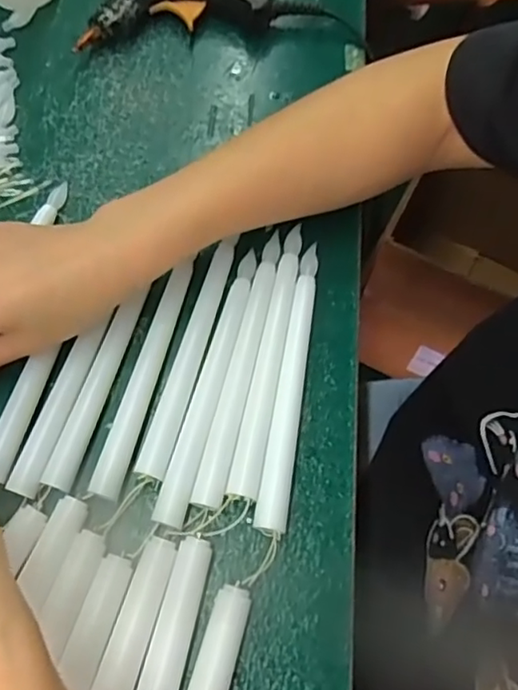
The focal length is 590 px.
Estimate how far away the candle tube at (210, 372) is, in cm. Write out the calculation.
Edge pixels: (247, 253), (165, 526)
True size ≈ 16.3 cm
Size in pixels = √((247 - 165)² + (526 - 253)²) = 285 px
Distance from the camera = focal length × true size / size in pixels = 590 × 16.3 / 285 = 33.7 cm
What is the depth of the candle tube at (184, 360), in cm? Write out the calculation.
Edge pixels: (226, 239), (147, 475)
True size ≈ 14.7 cm
Size in pixels = √((226 - 147)² + (475 - 239)²) = 249 px
Distance from the camera = focal length × true size / size in pixels = 590 × 14.7 / 249 = 34.8 cm
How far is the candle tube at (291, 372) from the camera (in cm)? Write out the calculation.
Edge pixels: (309, 249), (269, 532)
True size ≈ 16.1 cm
Size in pixels = √((309 - 269)² + (532 - 249)²) = 286 px
Distance from the camera = focal length × true size / size in pixels = 590 × 16.1 / 286 = 33.2 cm
